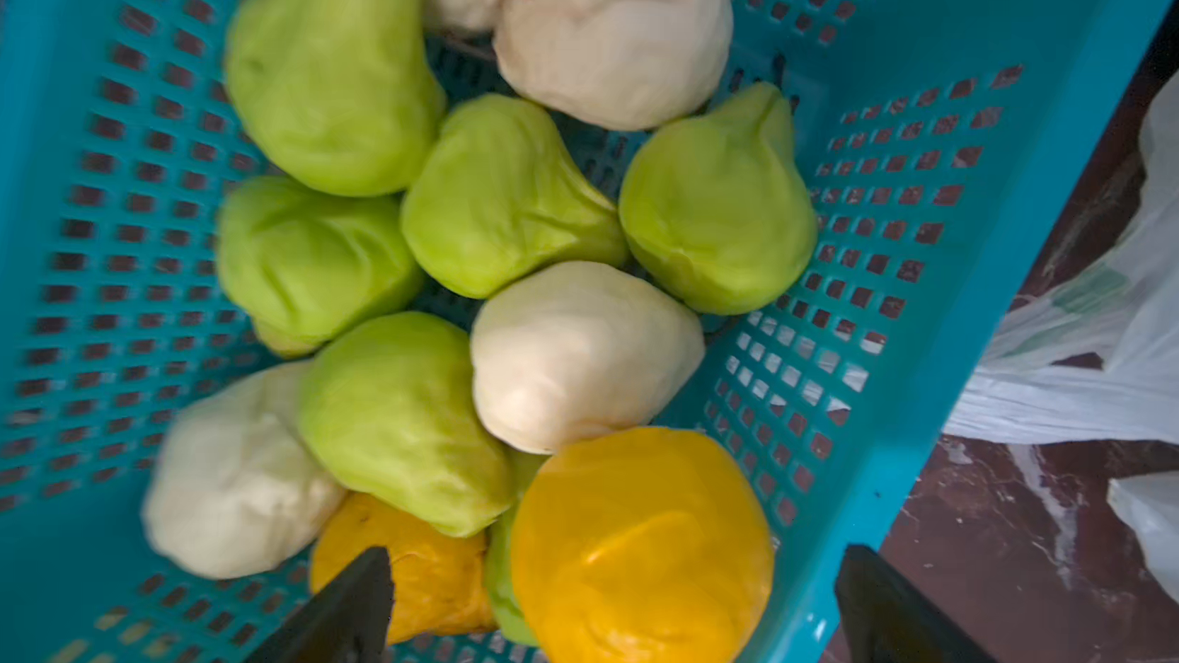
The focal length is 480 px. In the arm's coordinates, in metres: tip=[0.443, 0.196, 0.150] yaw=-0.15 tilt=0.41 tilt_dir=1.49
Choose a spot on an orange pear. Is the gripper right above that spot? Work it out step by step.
Orange pear: pixel (637, 543)
Spot straight below the gripper: (618, 539)
Offset right in the image ≈ 0.004 m
Offset up in the image ≈ 0.000 m
Image right, in the arm's axes = (cos(yaw), sin(yaw)) = (cos(-0.15), sin(-0.15)) = (0.989, -0.149)
Image up, in the arm's axes = (-sin(yaw), cos(yaw)) = (0.149, 0.989)
Move = offset right · image right + offset up · image up = 0.004 · (0.989, -0.149) + 0.000 · (0.149, 0.989) = (0.004, -0.001) m
Target = tip + move = (0.443, 0.196) + (0.004, -0.001) = (0.447, 0.195) m
Distance to move = √(0.004² + (-0.001)²) = 0.004 m
Lined up (within 0.02 m)? 0.004 < 0.02, so yes
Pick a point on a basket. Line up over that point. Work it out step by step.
Basket: pixel (1013, 250)
Spot straight below the gripper: (618, 539)
Offset right in the image ≈ 0.091 m
Offset up in the image ≈ 0.060 m
Image right, in the arm's axes = (cos(yaw), sin(yaw)) = (cos(-0.15), sin(-0.15)) = (0.989, -0.149)
Image up, in the arm's axes = (-sin(yaw), cos(yaw)) = (0.149, 0.989)
Move = offset right · image right + offset up · image up = 0.091 · (0.989, -0.149) + 0.060 · (0.149, 0.989) = (0.099, 0.046) m
Target = tip + move = (0.443, 0.196) + (0.099, 0.046) = (0.542, 0.242) m
Distance to move = √(0.099² + 0.046²) = 0.109 m
Already lined up (within 0.02 m)? 0.109 ≥ 0.02, so no
